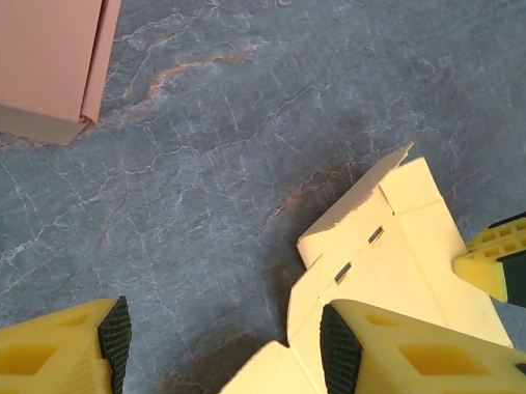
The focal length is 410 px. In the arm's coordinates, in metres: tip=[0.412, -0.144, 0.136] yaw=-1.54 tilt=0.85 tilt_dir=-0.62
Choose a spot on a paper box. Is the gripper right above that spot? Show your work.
Paper box: at (392, 260)
Spot straight below the gripper: (83, 281)
Gap right in the picture ≈ 0.229 m
Gap up in the picture ≈ 0.004 m
Picture right, in the arm's axes = (cos(yaw), sin(yaw)) = (cos(-1.54), sin(-1.54)) = (0.031, -1.000)
Picture up, in the arm's axes = (-sin(yaw), cos(yaw)) = (1.000, 0.031)
Move = gap right × picture right + gap up × picture up = 0.229 × (0.031, -1.000) + 0.004 × (1.000, 0.031) = (0.011, -0.229) m
Goal = tip + move = (0.412, -0.144) + (0.011, -0.229) = (0.423, -0.373) m
Distance to move = √(0.011² + (-0.229)²) = 0.229 m
Lined up (within 0.02 m)? 0.229 ≥ 0.02, so no
